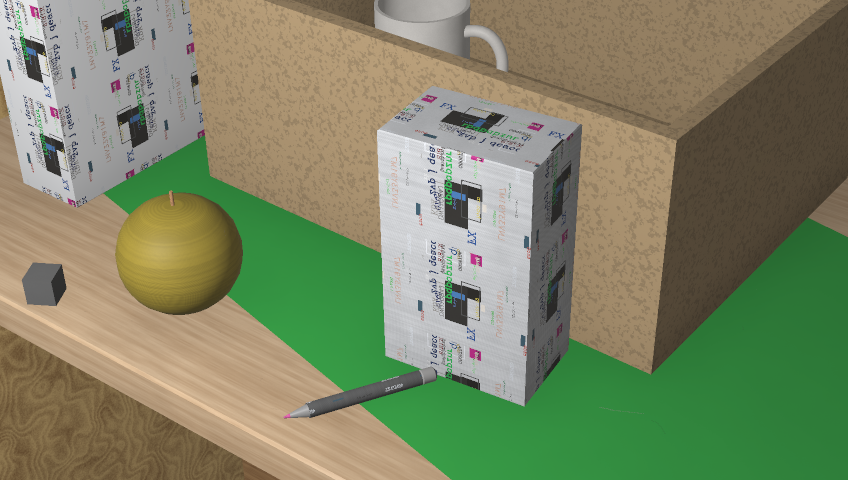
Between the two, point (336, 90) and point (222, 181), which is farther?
point (222, 181)

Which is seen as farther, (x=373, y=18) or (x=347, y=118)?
(x=373, y=18)

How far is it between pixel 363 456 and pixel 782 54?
36.0 centimetres

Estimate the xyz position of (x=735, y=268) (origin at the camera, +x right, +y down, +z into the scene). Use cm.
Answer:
(21.1, 1.9, 88.6)

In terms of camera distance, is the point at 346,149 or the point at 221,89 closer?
the point at 346,149

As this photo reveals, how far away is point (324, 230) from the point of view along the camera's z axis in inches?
38.20

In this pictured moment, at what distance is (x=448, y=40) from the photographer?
1049 millimetres

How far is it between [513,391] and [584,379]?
0.171ft

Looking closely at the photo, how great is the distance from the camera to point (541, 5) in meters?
1.120

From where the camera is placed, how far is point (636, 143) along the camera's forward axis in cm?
75.2

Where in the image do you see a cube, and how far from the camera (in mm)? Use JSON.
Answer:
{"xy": [44, 284], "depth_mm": 888}

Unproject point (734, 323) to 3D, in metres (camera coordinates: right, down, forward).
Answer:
(0.206, 0.056, 0.871)

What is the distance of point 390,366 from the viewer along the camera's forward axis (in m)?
0.839

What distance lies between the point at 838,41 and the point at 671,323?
0.237 metres

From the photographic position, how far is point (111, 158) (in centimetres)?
101.2

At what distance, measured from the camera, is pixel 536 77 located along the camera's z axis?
1.160 metres

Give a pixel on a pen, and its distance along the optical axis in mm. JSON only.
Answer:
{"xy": [365, 393], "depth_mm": 805}

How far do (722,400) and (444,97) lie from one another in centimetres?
25.3

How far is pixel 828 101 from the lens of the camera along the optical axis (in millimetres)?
921
